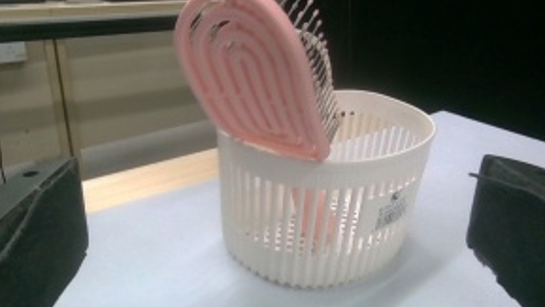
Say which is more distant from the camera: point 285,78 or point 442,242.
Point 442,242
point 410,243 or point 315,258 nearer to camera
Point 315,258
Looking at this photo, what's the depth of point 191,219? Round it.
35cm
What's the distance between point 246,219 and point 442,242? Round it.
17cm
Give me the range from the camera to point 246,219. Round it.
27cm
